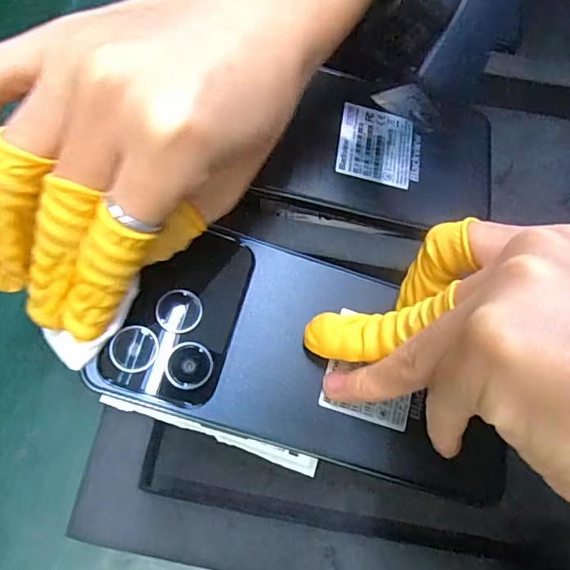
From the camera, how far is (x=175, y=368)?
0.175m

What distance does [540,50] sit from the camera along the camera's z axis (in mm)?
261

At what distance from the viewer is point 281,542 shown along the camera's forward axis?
0.167m

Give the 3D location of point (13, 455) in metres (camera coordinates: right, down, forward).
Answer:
(-0.112, 0.071, 0.202)

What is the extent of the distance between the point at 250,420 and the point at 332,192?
11.5 cm

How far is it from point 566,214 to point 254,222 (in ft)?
0.511

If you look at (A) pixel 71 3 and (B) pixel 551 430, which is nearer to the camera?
(B) pixel 551 430

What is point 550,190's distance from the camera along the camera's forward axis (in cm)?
24.6

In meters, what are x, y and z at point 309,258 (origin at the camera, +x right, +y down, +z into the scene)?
(0.010, -0.011, 0.204)

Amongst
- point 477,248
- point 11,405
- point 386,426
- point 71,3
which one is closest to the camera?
point 477,248

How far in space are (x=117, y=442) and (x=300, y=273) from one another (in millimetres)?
95

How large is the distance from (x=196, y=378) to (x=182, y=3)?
0.404ft

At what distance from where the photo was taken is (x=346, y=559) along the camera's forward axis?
16.5 centimetres

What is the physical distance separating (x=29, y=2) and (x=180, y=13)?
0.641 ft

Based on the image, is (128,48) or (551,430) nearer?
(551,430)

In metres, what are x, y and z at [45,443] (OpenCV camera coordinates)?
(-0.100, 0.066, 0.203)

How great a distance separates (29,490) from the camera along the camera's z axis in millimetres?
197

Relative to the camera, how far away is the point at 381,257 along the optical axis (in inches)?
8.16

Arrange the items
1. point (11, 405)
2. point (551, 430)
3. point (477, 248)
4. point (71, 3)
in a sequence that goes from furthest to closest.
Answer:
point (71, 3)
point (11, 405)
point (477, 248)
point (551, 430)

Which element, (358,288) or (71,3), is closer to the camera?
(358,288)

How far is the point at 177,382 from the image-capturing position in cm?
17.4

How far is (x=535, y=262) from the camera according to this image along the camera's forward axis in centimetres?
12.0

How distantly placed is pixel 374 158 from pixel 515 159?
8.1cm
